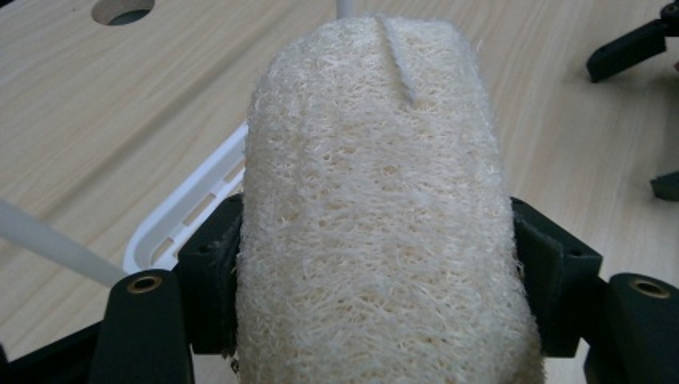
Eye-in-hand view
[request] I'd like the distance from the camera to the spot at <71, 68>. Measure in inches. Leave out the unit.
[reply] 9.8
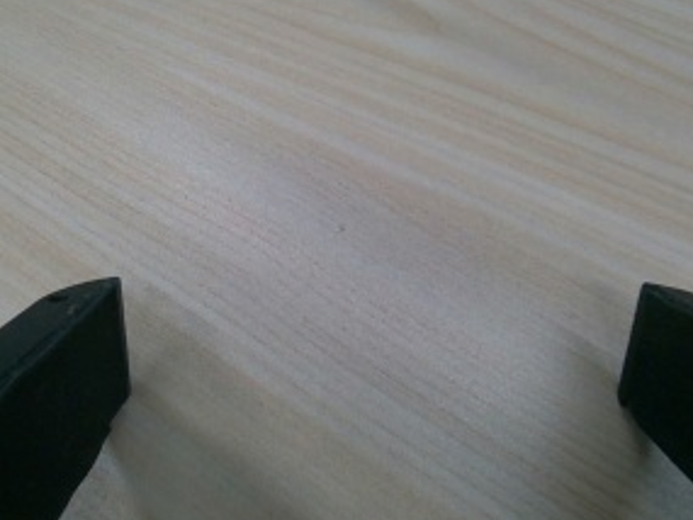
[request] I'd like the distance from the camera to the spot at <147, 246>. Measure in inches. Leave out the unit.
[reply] 4.4
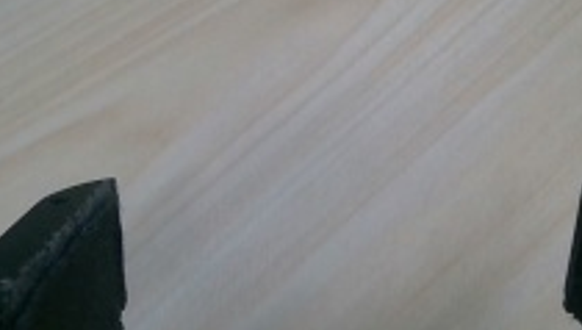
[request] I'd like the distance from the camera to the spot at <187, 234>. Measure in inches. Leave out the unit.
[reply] 5.7
